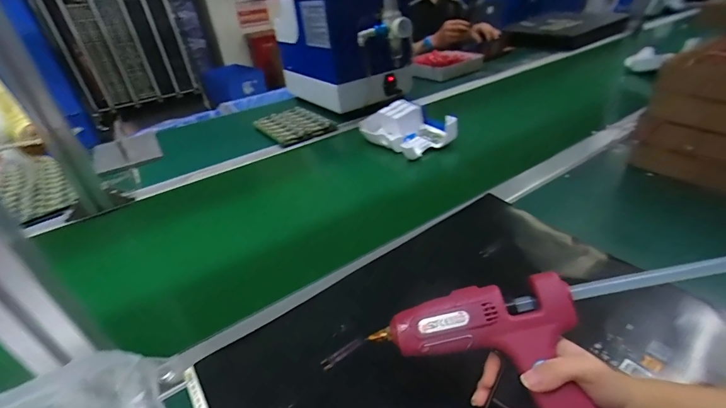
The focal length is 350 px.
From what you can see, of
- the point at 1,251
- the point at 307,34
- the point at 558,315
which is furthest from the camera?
the point at 307,34

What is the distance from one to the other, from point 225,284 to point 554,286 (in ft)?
1.97

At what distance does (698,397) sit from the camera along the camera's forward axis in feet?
0.89

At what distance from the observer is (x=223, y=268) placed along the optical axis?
0.72 meters

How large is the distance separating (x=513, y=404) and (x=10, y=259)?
37.2 cm

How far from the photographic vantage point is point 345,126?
892 mm

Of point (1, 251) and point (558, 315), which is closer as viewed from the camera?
point (1, 251)

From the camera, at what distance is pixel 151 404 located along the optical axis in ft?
0.94

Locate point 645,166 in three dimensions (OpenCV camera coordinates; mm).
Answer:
(500, -67, 628)

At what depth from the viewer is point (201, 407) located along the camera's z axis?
33.6 centimetres

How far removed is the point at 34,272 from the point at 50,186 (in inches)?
24.08

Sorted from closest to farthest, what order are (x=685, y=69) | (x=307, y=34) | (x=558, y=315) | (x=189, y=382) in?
(x=558, y=315) → (x=189, y=382) → (x=685, y=69) → (x=307, y=34)

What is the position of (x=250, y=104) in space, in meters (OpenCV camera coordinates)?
(-0.512, -0.455, 1.611)

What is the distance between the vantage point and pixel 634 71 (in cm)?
110.6

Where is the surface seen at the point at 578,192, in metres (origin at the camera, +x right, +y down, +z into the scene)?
(0.472, -0.026, 0.774)

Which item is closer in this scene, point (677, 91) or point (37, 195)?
point (677, 91)

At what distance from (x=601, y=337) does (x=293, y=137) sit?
2.222 feet

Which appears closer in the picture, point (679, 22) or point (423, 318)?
point (423, 318)

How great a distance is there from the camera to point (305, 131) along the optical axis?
0.84 m

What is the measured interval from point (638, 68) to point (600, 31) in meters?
0.50

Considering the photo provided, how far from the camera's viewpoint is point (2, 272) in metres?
0.23

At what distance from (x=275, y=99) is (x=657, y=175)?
1441 millimetres

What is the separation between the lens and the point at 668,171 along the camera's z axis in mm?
608
